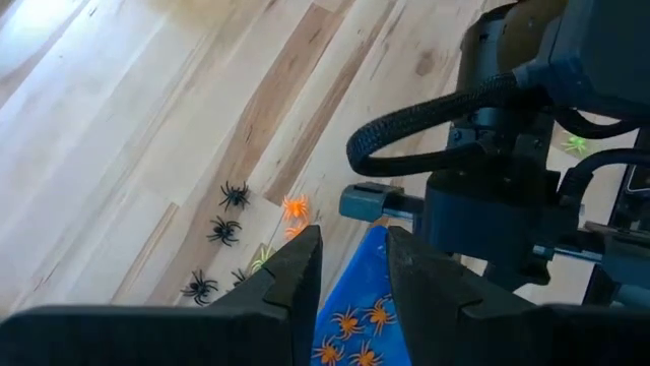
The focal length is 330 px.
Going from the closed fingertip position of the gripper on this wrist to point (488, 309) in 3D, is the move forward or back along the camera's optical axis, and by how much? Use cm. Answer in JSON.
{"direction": "back", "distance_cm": 5.2}

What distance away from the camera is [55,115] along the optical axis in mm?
344

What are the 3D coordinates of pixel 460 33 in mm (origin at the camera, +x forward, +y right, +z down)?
(388, 158, -181)

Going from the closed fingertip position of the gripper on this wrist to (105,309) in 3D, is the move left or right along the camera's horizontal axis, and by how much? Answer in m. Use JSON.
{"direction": "left", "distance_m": 0.035}

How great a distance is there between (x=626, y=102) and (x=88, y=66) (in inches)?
17.78

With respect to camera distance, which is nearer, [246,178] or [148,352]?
[148,352]

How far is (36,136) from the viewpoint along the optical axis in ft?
1.112

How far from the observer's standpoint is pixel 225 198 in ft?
1.098

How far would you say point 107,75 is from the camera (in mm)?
356

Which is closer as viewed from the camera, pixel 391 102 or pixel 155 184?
pixel 155 184

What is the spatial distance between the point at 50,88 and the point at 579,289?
1.951 ft

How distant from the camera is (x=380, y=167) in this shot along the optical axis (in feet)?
0.478

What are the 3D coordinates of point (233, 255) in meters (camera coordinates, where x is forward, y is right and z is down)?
(0.324, -0.093, 0.069)

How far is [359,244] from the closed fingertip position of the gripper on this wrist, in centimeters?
22.7

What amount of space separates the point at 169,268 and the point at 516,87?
320 millimetres

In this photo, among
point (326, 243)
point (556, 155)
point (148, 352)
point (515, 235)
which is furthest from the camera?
point (556, 155)

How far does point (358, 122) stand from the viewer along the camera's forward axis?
35.9 cm

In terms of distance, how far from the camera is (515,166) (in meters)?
0.155

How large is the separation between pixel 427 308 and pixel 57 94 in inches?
17.13

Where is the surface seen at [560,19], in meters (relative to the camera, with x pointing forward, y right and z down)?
(0.114, 0.082, -0.058)

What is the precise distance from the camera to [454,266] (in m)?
0.075

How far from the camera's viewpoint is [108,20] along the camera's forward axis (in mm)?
370

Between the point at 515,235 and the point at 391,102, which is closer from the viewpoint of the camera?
the point at 515,235

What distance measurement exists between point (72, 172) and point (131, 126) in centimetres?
7.4

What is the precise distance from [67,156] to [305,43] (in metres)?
0.280

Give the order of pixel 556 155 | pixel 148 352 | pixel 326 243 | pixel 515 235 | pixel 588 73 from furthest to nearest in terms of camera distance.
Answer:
pixel 556 155 > pixel 326 243 > pixel 515 235 > pixel 588 73 > pixel 148 352

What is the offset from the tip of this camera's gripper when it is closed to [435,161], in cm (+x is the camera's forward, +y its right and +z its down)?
(4.6, 4.1, -3.0)
